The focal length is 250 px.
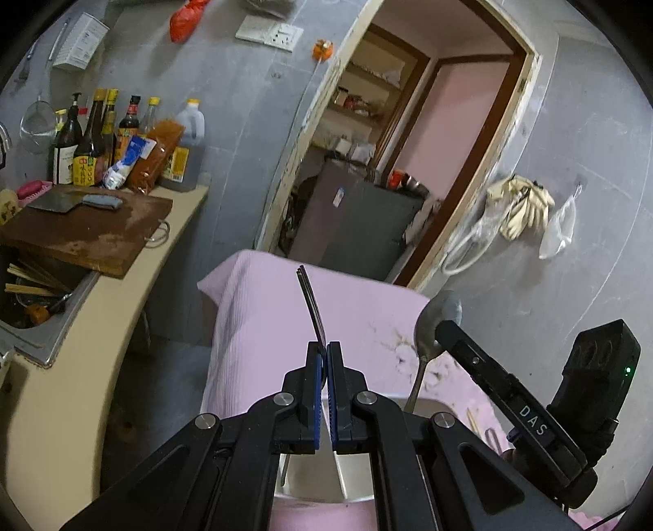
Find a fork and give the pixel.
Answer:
(312, 304)

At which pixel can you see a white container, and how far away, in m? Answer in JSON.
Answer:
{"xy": [425, 409], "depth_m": 0.320}

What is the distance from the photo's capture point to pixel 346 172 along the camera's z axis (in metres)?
1.211

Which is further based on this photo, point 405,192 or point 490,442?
point 405,192

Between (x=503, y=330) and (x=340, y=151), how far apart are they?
66.57 inches

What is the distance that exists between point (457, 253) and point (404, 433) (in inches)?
43.73

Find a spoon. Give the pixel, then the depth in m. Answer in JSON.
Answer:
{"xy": [429, 327], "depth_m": 0.174}

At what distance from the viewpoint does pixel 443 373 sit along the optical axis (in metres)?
0.422

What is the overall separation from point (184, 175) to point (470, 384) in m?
0.832

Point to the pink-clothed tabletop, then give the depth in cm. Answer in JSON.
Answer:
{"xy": [261, 311], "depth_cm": 36.3}

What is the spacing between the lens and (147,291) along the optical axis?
29.3cm

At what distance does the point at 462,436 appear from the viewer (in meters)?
0.058

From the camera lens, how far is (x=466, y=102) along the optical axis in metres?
1.054

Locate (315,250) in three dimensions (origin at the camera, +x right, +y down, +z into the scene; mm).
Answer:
(-39, -198, 1431)

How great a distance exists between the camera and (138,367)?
82.8 centimetres

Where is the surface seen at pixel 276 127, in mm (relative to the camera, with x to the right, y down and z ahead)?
(-129, -446, 603)

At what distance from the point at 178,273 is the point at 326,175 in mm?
1027

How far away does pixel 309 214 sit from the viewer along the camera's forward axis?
61.72 inches

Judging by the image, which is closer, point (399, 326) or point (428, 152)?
point (399, 326)

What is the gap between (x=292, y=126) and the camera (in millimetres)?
614

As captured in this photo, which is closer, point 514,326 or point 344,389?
point 344,389
